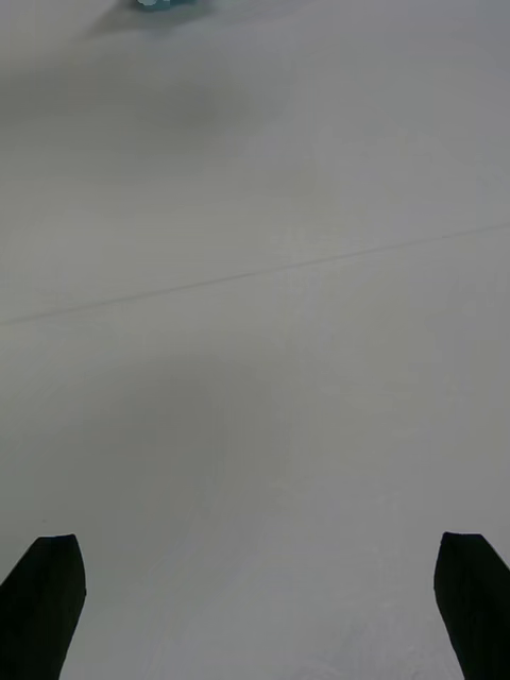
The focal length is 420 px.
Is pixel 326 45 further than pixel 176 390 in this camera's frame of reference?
Yes

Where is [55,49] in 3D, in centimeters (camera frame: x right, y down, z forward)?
(-23.0, -34.7, 49.0)

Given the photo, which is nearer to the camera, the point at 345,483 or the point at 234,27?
the point at 345,483

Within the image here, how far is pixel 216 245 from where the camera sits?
1.290 feet

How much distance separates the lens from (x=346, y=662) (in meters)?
0.287

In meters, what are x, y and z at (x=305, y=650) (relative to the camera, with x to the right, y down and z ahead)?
(0.039, 0.218, 0.291)

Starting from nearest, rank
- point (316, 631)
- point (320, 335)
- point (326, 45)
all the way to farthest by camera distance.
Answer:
point (316, 631)
point (320, 335)
point (326, 45)

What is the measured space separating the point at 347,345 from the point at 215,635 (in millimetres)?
242

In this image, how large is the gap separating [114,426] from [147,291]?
12.4 cm

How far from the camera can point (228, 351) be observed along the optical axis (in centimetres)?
36.1

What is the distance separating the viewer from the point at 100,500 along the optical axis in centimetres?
33.0

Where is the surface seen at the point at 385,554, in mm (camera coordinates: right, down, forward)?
(100, 157, 305)

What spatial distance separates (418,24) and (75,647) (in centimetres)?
67.7

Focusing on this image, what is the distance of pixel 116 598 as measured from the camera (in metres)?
0.309

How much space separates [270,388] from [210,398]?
0.165 feet

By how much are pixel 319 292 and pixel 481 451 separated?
182mm

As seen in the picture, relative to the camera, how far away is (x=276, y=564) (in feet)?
1.012

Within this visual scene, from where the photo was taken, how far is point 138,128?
1.457 feet

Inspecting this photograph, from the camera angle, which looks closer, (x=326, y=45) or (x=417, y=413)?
(x=417, y=413)

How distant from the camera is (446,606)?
0.092m

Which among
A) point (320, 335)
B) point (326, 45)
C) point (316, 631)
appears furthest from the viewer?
point (326, 45)

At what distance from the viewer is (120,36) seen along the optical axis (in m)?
0.489

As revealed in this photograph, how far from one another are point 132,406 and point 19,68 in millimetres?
434
